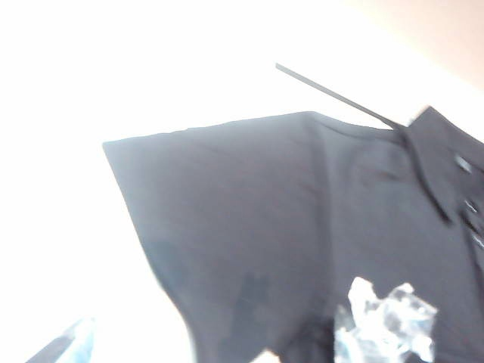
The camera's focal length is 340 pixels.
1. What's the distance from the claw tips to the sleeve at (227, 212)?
0.15 m
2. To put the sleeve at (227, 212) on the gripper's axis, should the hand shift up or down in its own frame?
down
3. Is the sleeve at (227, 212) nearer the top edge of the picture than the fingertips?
yes
